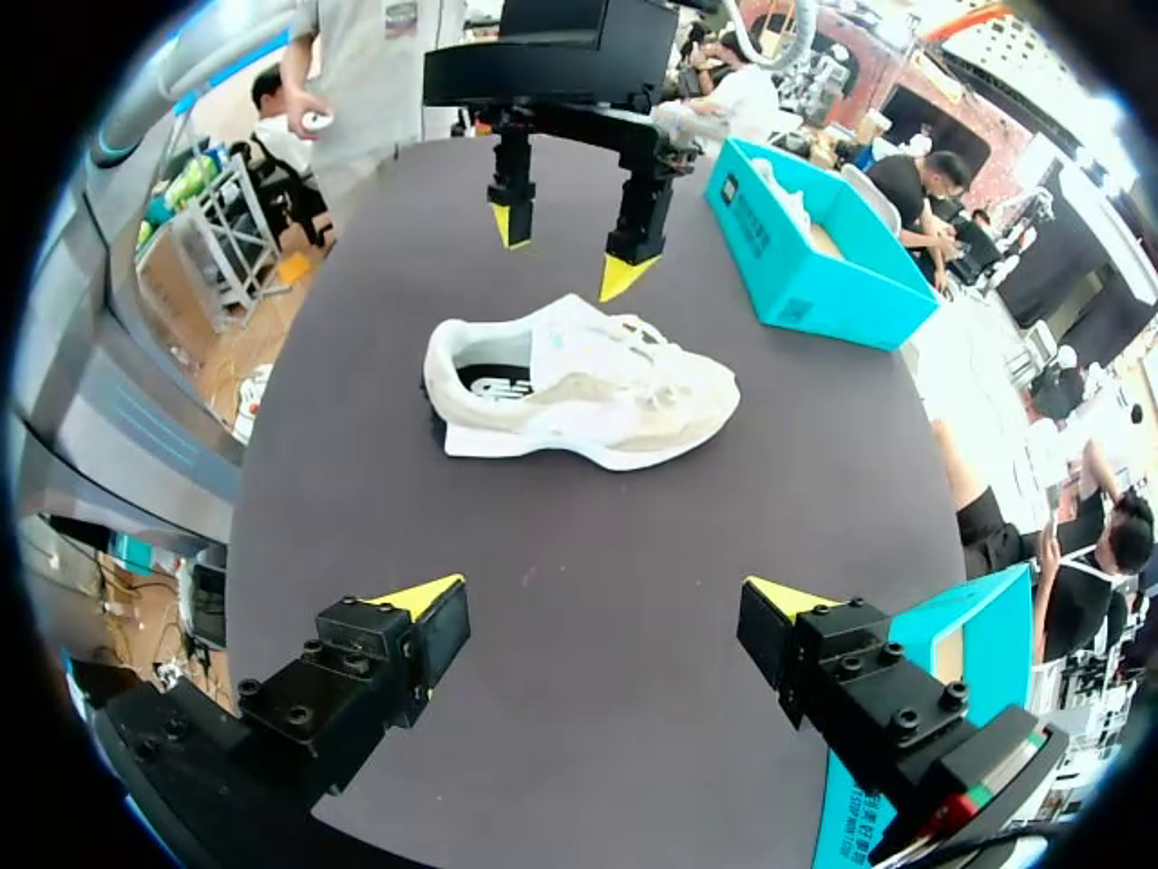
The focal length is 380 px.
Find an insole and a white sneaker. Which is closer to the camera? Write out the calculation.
Insole: pixel (493, 381), depth ≈ 32.6 cm
White sneaker: pixel (585, 381), depth ≈ 26.5 cm
Comparison: 26.5 < 32.6
Answer: white sneaker
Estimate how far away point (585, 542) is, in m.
0.33
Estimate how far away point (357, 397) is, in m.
0.34
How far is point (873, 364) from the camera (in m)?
0.49
